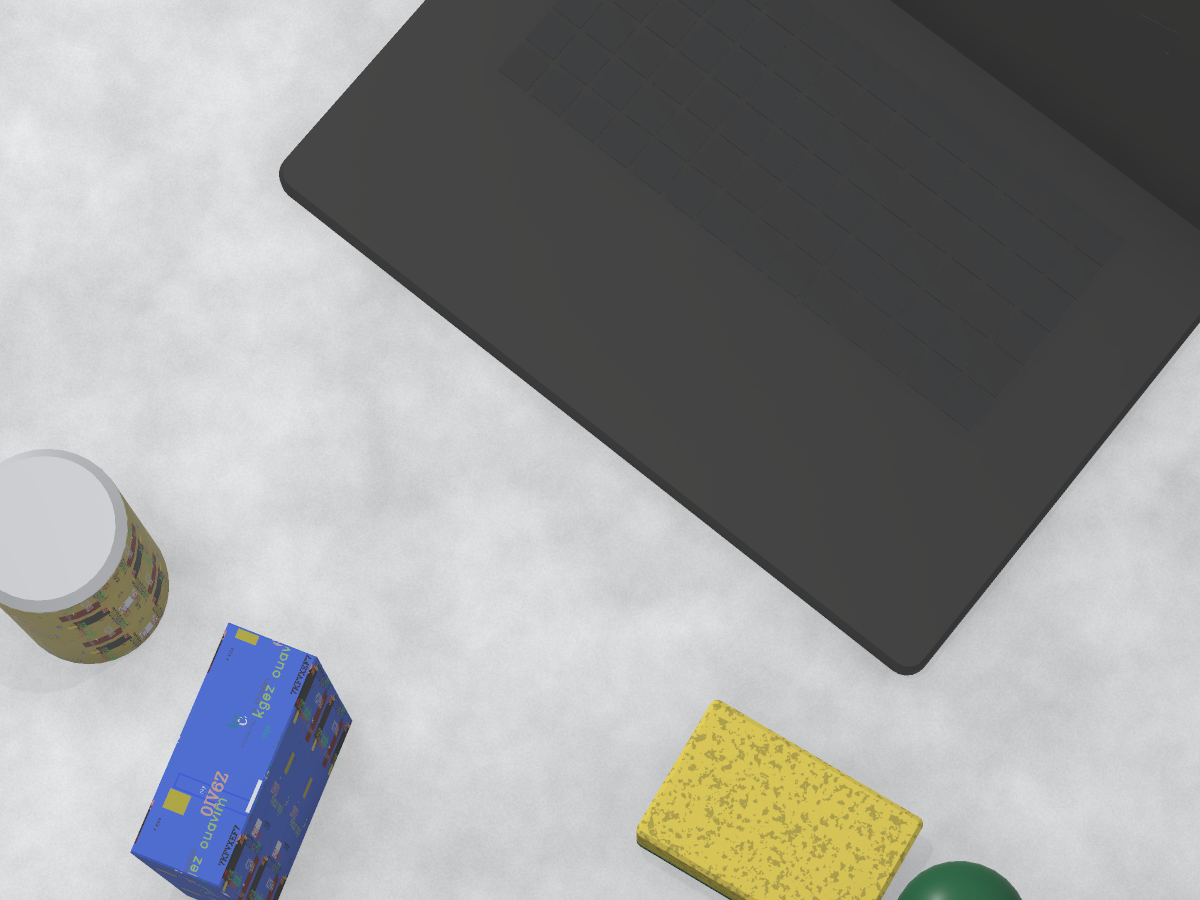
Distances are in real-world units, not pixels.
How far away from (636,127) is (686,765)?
0.288 m

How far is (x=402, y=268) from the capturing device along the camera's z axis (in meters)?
1.367

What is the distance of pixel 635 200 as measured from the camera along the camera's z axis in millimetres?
1374

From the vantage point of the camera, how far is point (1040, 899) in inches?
51.57

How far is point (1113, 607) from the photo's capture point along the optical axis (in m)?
1.340

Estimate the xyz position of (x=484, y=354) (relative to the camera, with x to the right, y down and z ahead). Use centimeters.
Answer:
(-5.1, -4.2, 137.0)

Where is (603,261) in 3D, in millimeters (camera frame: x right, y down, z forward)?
(2, -82, 1367)

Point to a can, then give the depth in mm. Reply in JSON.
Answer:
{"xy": [76, 559], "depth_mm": 1225}

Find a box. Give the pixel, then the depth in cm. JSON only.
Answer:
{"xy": [245, 772], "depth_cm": 117.2}

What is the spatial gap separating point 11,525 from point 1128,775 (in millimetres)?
476

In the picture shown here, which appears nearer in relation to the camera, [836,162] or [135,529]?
[135,529]

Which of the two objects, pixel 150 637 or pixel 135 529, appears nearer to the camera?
pixel 135 529

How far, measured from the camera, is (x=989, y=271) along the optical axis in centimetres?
136.4

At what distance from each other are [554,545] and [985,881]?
236mm

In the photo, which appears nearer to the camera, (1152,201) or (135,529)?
(135,529)

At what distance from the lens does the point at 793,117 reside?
138.1 centimetres

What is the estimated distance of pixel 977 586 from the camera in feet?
4.364

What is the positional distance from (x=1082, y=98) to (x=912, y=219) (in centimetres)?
9.0

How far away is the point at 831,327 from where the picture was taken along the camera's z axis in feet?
4.458
